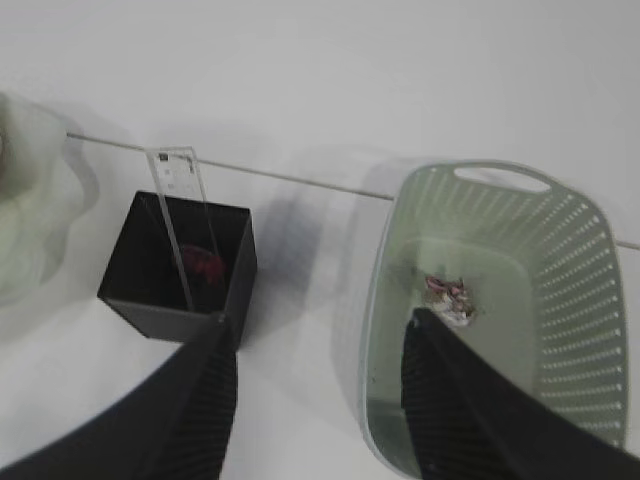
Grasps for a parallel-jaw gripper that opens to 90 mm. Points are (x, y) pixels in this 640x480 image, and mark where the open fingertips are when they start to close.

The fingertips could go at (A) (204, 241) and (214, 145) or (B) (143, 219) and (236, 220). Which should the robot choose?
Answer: A

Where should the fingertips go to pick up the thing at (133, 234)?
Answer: [[120, 224], [262, 233]]

